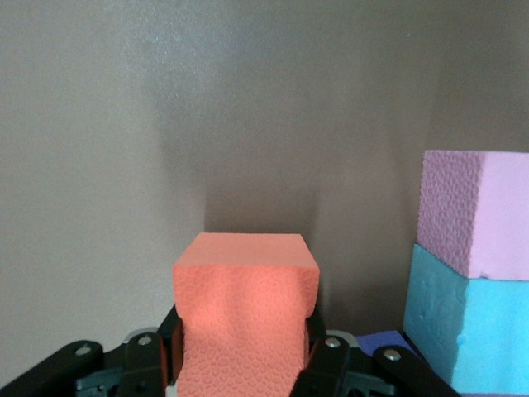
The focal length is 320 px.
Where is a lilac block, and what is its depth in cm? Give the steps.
Position in the image: (473, 227)
Edges: (472, 277), (475, 151)
Span in the image = √((475 - 472)² + (277 - 151)²) = 126 px
Physical span ≈ 5.9 cm
Distance from the camera = focal length · physical span / span in the image = 320 · 5.9 / 126 = 15.0 cm
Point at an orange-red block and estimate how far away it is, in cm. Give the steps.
Position in the image: (246, 287)
Edges: (179, 315), (310, 315)
Span in the image = 310 - 179 = 131 px
Physical span ≈ 5.4 cm
Distance from the camera = focal length · physical span / span in the image = 320 · 5.4 / 131 = 13.2 cm
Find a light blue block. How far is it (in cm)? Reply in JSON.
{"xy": [467, 326], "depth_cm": 15.3}
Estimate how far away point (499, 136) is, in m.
0.196
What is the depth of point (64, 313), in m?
0.198
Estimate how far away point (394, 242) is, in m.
0.204
